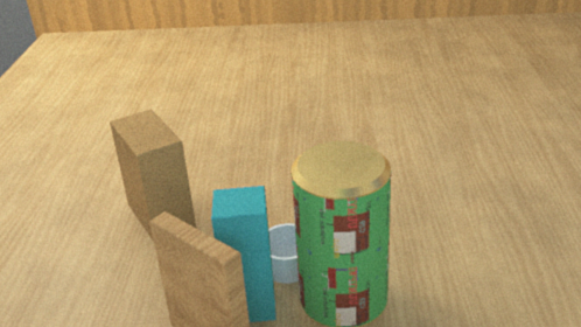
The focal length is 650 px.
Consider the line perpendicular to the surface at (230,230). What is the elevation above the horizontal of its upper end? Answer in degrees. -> 0
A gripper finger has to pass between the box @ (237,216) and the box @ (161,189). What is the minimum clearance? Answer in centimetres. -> 9
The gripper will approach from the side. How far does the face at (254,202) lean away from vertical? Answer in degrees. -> 90
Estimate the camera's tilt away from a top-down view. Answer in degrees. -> 57
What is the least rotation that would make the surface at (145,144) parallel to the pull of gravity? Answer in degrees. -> 90
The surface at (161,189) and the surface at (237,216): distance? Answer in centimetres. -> 13
